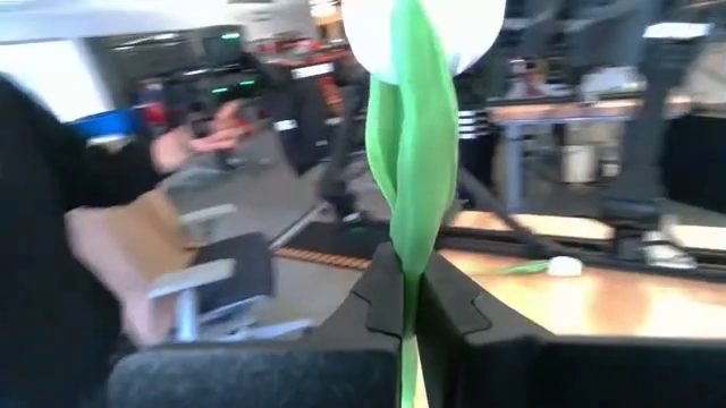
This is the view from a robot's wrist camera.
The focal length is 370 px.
More than 2.7 m between the camera and point (238, 268)?
no
How far apart are point (182, 247) and point (144, 262) in real space, point to point? No need to be exact.
approximately 0.4 m
Please verify whether the lens is less than 0.99 m from point (144, 262).
no
